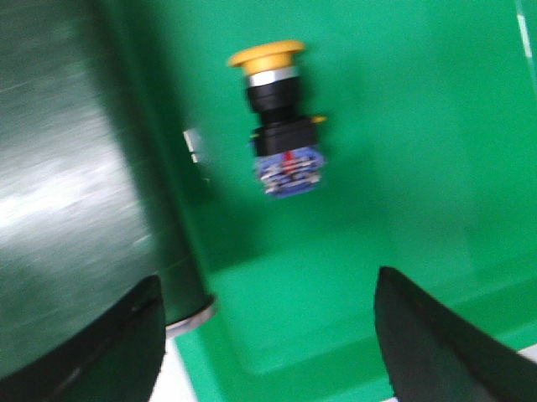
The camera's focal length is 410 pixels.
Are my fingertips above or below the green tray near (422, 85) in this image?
below
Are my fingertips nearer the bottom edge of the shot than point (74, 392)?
no
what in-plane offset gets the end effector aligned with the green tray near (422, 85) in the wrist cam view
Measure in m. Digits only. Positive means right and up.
(0.088, 0.043)
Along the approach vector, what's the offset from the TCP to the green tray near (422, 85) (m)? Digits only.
0.153
